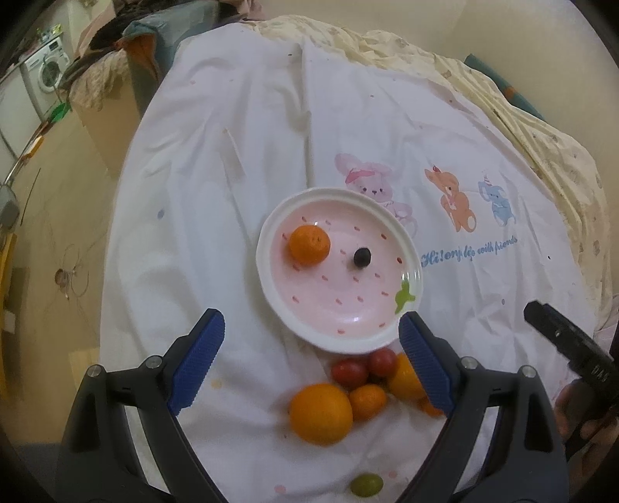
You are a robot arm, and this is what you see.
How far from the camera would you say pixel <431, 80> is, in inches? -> 23.0
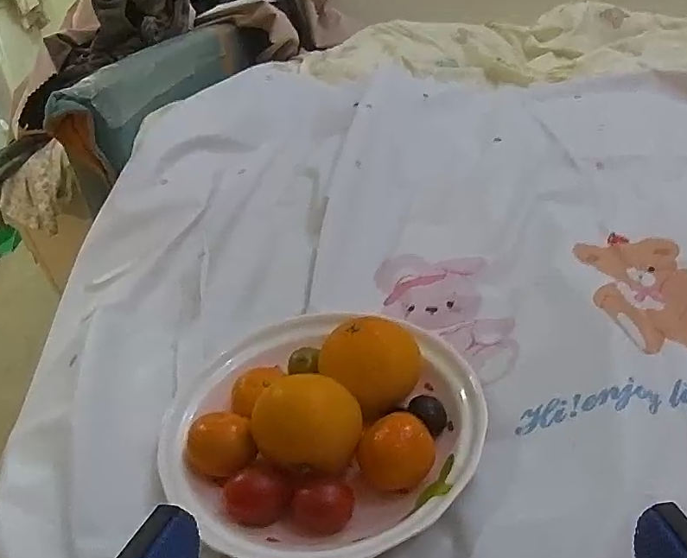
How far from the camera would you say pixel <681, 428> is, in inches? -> 10.1
